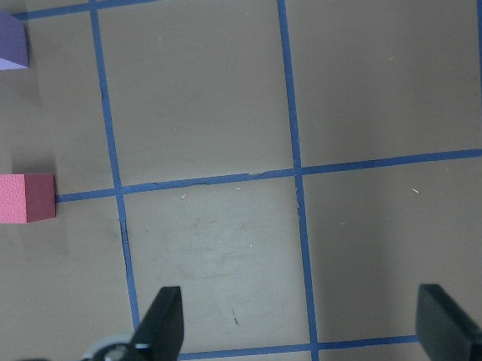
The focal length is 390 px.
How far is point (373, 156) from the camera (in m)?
0.50
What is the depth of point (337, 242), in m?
0.51
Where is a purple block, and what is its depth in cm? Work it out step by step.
Location: (11, 31)
Endpoints: (12, 17), (12, 68)
Apparent size = 68 - 17 = 51 px
Actual size ≈ 6.2 cm
Depth = focal length * actual size / apparent size = 390 * 6.2 / 51 = 47.4 cm
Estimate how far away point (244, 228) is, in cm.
51.5
